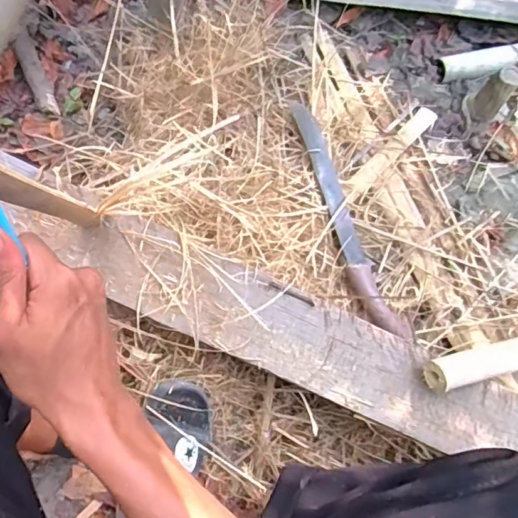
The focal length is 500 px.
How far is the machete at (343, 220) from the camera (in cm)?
74.6
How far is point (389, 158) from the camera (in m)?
0.790
